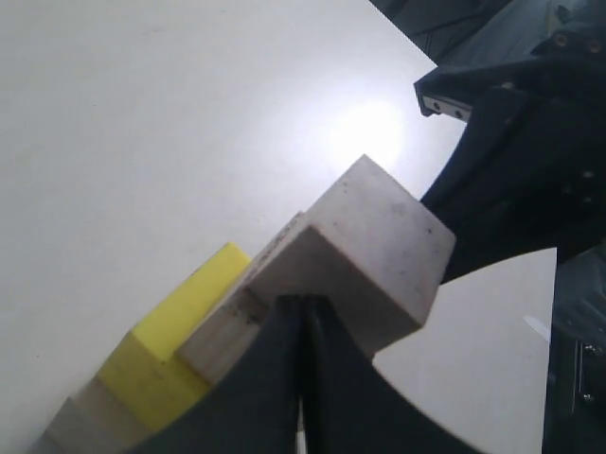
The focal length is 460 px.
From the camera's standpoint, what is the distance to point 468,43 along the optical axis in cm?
219.3

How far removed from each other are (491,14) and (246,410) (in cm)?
277.5

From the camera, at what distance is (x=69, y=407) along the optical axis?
206 mm

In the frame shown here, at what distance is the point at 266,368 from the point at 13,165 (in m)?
0.310

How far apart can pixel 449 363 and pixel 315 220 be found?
0.384 m

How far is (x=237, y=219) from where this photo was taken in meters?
0.399

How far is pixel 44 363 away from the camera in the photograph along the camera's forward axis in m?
0.267

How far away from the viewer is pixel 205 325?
150mm

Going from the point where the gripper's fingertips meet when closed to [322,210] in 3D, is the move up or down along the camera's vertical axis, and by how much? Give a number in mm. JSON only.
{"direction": "up", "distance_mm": 31}

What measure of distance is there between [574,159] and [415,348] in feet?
1.028

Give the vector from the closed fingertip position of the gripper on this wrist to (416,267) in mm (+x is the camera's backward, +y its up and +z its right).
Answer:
(-2, 16, 28)

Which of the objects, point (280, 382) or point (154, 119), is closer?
point (280, 382)

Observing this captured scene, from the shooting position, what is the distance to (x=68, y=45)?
15.85 inches

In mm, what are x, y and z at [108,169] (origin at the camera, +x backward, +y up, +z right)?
(-358, 28, -147)

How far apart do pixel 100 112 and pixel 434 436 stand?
38.3 centimetres

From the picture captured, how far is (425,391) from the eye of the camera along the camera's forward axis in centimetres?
40.8

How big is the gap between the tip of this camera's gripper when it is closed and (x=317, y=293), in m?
0.010

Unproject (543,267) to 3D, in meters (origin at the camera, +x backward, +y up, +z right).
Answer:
(-0.638, -0.083, 0.329)

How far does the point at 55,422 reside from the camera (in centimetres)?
23.1

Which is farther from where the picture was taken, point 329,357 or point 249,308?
point 249,308

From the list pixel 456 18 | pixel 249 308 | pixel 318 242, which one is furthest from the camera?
pixel 456 18

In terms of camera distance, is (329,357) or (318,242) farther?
(318,242)

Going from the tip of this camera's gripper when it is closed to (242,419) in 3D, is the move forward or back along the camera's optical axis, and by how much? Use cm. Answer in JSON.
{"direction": "back", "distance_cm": 5.4}

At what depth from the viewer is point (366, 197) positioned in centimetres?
12.7

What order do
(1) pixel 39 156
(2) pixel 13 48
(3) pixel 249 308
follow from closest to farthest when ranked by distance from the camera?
(3) pixel 249 308
(1) pixel 39 156
(2) pixel 13 48

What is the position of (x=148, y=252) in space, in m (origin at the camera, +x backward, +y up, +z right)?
(-0.339, -0.033, -0.111)

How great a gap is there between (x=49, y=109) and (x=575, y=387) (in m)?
0.558
